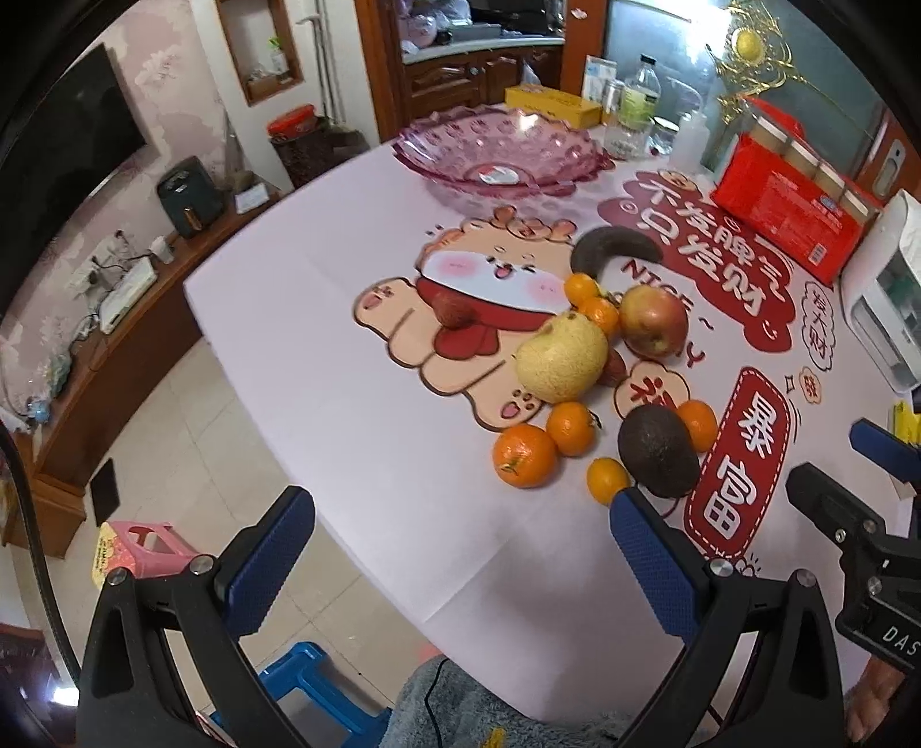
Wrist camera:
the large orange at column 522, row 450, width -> 1.8 inches
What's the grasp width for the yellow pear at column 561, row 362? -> 2.7 inches
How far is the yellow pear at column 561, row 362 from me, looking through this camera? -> 9.2 inches
